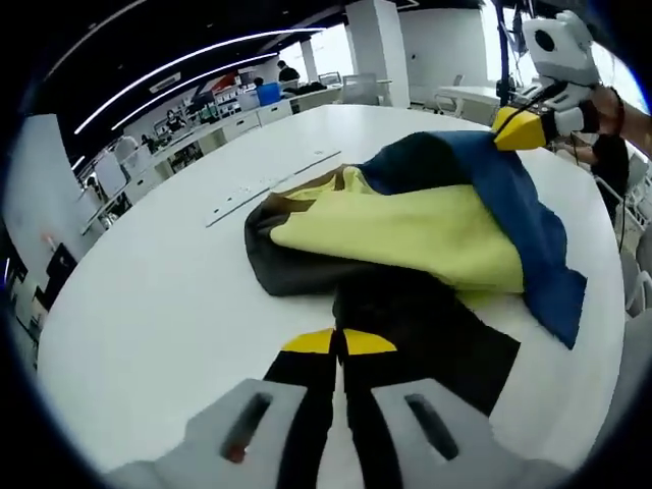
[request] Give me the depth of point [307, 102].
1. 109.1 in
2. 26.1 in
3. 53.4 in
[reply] 1
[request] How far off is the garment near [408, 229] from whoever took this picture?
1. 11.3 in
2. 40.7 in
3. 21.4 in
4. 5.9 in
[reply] 4
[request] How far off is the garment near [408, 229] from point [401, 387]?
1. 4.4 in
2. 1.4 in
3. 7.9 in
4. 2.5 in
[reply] 1
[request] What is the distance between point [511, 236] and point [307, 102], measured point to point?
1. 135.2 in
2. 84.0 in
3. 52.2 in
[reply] 1
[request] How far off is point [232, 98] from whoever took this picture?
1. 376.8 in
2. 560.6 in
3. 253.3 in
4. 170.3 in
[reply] 4
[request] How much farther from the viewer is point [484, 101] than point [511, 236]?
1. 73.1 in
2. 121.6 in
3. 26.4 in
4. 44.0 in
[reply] 4
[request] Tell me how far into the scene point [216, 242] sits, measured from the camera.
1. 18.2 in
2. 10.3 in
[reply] 2
